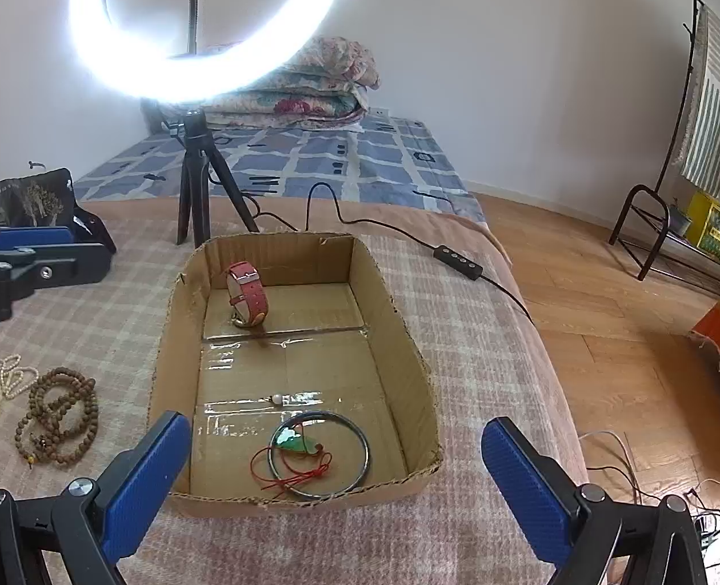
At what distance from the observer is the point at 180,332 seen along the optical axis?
0.254 meters

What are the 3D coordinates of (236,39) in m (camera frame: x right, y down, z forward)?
(-0.511, -1.129, 1.188)

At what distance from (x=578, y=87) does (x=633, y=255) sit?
0.857 metres

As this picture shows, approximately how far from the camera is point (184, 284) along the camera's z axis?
0.289 m

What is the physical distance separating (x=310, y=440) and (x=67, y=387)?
23.4 centimetres

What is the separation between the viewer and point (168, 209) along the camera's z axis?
50.6cm

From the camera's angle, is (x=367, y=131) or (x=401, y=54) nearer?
(x=367, y=131)

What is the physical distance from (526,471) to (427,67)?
164.3cm

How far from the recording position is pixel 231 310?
33.3 centimetres

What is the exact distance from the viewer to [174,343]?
23.8 cm

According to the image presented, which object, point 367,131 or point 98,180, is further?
point 367,131

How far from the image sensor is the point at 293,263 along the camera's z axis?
370 millimetres

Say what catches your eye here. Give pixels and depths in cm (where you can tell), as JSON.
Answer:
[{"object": "black tripod", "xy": [196, 184], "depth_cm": 33.0}, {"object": "red watch", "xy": [248, 295], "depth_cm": 28.2}, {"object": "small pearl", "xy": [276, 400], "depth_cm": 26.1}, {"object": "metal bangle", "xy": [319, 454]}, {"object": "open cardboard box", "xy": [400, 315]}]

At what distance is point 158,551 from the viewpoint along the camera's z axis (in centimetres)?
15.4

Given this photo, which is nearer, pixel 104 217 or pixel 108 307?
pixel 108 307

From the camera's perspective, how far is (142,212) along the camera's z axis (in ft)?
1.626

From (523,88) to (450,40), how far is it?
403mm

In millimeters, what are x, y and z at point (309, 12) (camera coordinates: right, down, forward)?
(-37, -245, 233)
